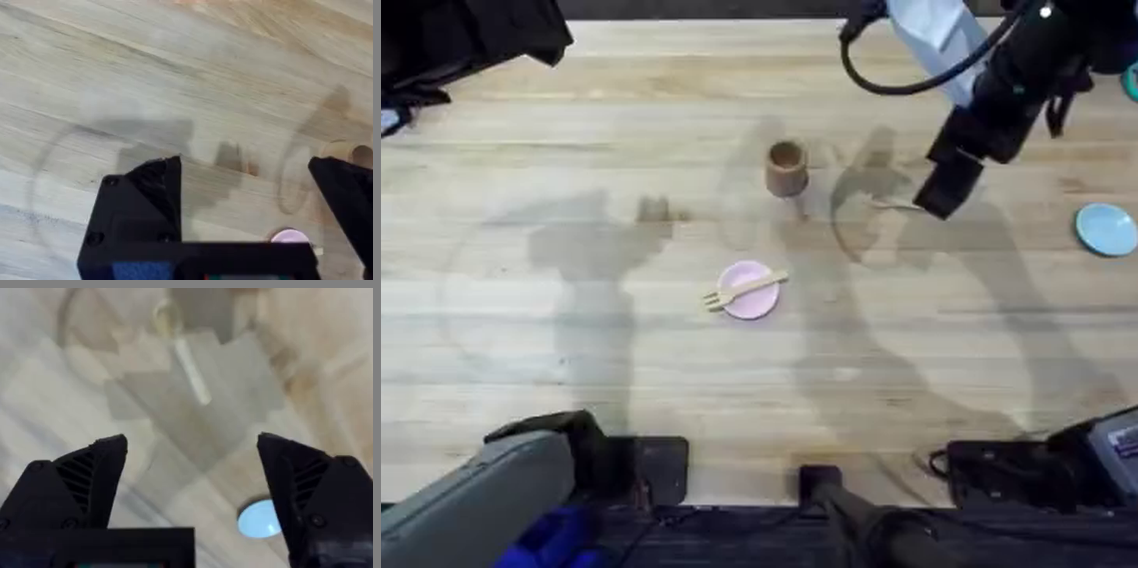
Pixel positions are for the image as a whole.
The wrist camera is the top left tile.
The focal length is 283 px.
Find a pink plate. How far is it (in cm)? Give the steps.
Position in the image: (287, 235)
Endpoints: (273, 235), (306, 235)
Span in pixels = 306 - 273 = 33 px
Real span ≈ 5.7 cm
Depth = focal length * real span / span in pixels = 283 * 5.7 / 33 = 48.9 cm
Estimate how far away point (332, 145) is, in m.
0.475
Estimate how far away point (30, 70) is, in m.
0.414
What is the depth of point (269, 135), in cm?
47.2
